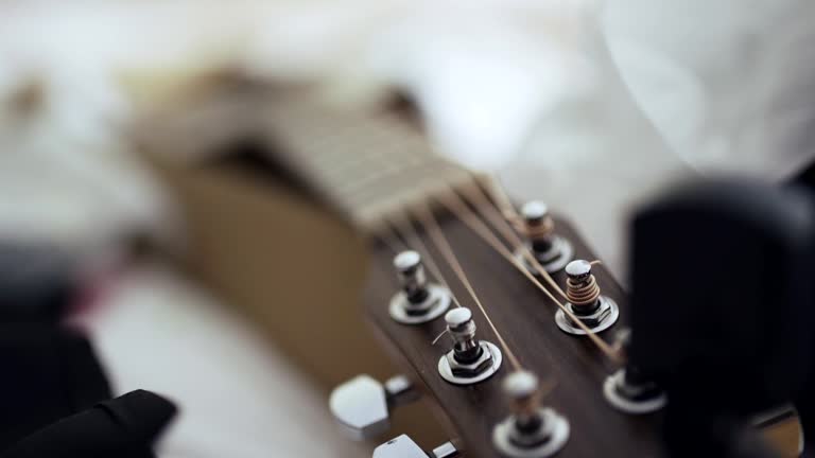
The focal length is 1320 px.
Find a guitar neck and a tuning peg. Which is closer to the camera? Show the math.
Guitar neck: at (315, 146), depth ≈ 52.5 cm
Tuning peg: at (369, 404), depth ≈ 32.8 cm
Depths: 32.8 < 52.5
Answer: tuning peg
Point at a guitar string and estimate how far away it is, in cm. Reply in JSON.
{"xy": [505, 252], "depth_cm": 35.7}
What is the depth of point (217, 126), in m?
0.57
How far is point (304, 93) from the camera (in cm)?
60.1
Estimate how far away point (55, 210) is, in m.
0.61
